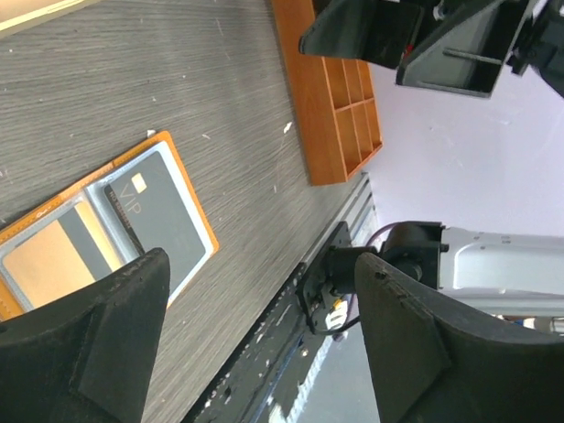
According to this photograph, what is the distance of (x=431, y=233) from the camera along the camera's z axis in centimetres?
46.9

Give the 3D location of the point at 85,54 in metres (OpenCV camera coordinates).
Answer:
(-0.117, -0.094, 0.230)

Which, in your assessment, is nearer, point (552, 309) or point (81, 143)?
point (81, 143)

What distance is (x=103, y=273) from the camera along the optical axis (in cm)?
21.6

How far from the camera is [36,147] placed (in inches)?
7.78

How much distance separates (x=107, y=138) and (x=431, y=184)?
2.118ft

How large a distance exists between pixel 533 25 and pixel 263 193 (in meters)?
0.27

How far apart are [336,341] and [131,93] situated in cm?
42.3

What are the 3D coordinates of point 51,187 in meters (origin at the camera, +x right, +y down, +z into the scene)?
(-0.122, -0.013, 0.204)

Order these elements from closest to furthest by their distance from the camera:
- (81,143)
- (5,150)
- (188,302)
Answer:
(5,150) < (81,143) < (188,302)

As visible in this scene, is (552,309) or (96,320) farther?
(552,309)

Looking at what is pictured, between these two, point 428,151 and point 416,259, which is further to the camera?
point 428,151

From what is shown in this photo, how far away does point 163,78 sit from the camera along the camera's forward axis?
289mm

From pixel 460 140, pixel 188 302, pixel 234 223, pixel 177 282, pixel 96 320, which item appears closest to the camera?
pixel 96 320

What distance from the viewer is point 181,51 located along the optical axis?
0.31 meters

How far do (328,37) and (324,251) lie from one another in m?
0.29

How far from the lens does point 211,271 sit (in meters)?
0.32

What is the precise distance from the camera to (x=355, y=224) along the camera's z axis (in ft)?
2.29

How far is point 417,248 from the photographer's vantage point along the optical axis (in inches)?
17.91

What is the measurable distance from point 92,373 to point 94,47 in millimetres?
219

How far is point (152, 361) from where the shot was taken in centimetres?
12.4

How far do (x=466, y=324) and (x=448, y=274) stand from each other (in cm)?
40.5

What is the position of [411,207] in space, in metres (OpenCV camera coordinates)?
(0.254, -0.008, 0.789)
